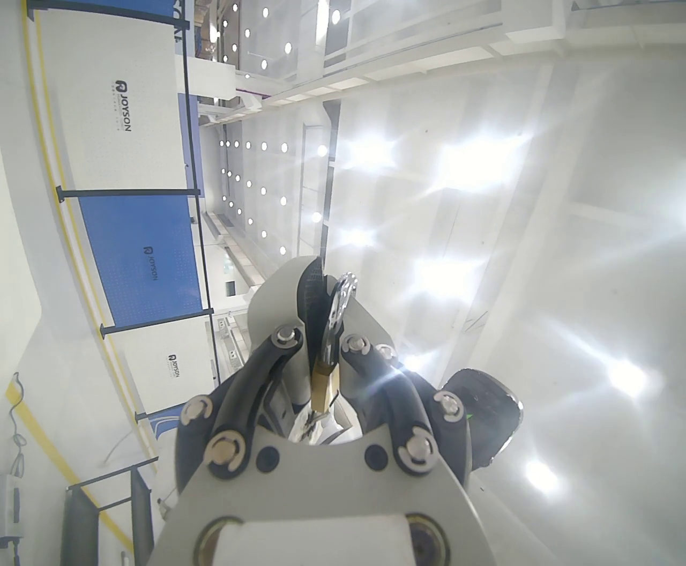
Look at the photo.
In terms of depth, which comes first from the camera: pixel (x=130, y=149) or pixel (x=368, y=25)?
pixel (x=130, y=149)
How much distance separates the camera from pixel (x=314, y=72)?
~18.9 ft
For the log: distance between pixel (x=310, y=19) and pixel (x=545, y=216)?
~21.6 ft
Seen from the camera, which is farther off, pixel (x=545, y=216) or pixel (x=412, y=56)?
pixel (x=412, y=56)
